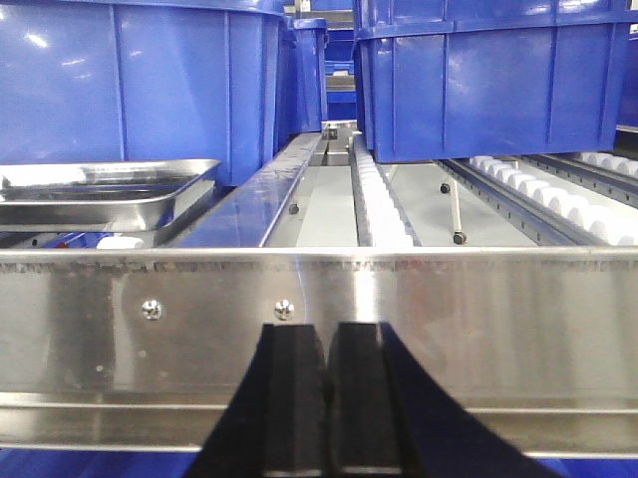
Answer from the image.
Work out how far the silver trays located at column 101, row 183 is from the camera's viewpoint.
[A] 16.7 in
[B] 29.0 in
A
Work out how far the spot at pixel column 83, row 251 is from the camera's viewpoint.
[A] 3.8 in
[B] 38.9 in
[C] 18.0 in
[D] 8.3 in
D
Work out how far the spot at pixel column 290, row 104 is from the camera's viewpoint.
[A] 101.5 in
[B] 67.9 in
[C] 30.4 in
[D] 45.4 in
C
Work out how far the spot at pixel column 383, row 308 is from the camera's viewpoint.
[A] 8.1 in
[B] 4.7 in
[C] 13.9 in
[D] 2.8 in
A
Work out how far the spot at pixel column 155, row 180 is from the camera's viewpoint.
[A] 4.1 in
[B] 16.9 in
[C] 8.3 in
B
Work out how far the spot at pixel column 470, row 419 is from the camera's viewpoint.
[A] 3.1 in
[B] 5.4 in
A
